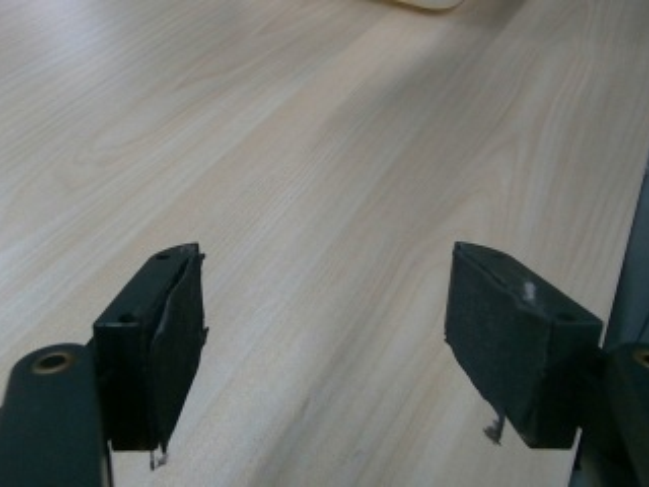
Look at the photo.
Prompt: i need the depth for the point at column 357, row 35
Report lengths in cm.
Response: Roughly 32.7 cm.

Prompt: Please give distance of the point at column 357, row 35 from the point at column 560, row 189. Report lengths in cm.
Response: Roughly 18.5 cm.

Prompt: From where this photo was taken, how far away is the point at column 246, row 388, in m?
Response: Roughly 0.160 m.

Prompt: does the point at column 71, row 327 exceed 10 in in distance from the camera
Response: No.

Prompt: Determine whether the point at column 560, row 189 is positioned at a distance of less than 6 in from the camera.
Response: No.

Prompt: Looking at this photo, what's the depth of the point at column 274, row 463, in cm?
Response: Roughly 14.4 cm.

